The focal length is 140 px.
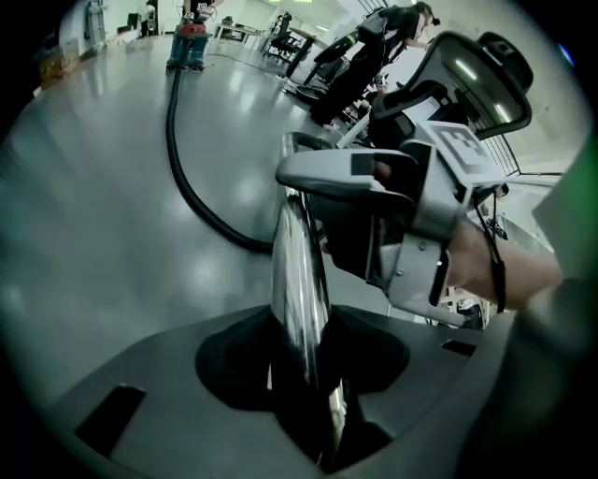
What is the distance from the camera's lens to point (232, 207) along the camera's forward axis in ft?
1.644

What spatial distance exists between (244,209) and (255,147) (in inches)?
14.94

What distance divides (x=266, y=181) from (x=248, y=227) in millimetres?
247

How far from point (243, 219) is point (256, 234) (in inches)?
2.96

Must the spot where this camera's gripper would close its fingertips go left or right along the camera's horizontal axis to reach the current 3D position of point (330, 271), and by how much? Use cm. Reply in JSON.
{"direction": "right", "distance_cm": 13.8}

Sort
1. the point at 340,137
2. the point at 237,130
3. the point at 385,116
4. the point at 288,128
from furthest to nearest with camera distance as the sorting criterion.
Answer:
the point at 340,137 → the point at 288,128 → the point at 237,130 → the point at 385,116

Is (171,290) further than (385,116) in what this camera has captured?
No

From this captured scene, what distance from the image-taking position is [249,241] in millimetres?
474

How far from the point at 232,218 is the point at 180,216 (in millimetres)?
180

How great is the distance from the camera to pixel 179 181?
1.320ft

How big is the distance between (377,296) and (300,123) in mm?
1397

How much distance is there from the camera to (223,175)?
0.521m

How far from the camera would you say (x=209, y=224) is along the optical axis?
439 millimetres

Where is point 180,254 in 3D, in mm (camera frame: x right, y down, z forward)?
(-365, 57, 364)

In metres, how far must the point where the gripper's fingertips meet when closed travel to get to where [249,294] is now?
0.396

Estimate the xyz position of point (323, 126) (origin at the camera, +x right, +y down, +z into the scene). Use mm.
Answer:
(258, -1117, 1212)

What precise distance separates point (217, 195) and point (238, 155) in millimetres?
251

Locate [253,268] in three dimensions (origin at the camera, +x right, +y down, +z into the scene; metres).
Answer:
(-0.155, 0.112, 0.474)

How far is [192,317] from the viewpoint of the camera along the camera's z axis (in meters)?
0.326

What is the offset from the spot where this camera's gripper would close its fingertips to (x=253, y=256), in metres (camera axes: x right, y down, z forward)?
(-0.166, 0.018, 0.377)

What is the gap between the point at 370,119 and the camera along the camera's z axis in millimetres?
539

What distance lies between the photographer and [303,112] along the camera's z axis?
110.2cm

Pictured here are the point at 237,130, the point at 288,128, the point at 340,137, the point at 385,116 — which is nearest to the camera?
the point at 385,116

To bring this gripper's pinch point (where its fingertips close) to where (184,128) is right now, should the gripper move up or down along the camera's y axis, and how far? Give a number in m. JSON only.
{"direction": "up", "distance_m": 0.580}

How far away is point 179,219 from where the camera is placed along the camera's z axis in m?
0.388

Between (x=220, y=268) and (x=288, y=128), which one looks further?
(x=288, y=128)
